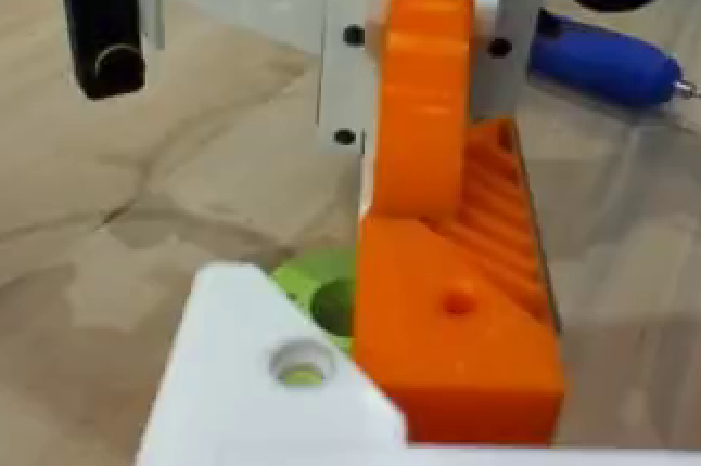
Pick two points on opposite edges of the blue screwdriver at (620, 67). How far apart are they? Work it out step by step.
Physical span ≈ 4.7 cm
Edges: (609, 102), (631, 36)
Span in the image = √((631 − 609)² + (102 − 36)²) = 70 px
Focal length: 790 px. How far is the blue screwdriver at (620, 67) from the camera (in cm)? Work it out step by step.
Distance from the camera = focal length × physical span ÷ span in the image = 790 × 4.7 ÷ 70 = 53.0 cm
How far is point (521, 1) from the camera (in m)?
0.209
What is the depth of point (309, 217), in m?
0.420
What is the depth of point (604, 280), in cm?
39.9
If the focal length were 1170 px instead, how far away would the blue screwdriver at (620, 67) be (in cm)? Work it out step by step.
Distance from the camera = focal length × physical span ÷ span in the image = 1170 × 4.7 ÷ 70 = 78.6 cm
